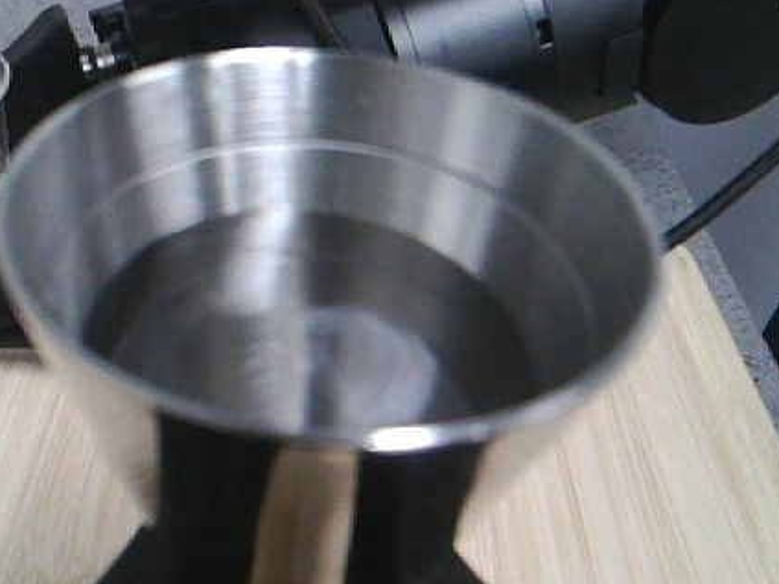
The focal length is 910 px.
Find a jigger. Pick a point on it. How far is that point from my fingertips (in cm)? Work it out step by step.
Where the fingertips would meet: at (287, 542), depth ≈ 11.6 cm
Jigger: at (323, 284), depth ≈ 9.2 cm
Forward = object depth − fingertip depth = 9.2 − 11.6 = -2.4 cm
Right of the fingertips ≈ 0.4 cm
Down from the fingertips ≈ -3.3 cm
Distance = √(forward² + right² + down²) = √((-2.4)² + 0.4² + (-3.3)²) = 4.1 cm
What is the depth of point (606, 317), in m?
0.068
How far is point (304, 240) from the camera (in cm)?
9.1
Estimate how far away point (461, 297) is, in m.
0.089
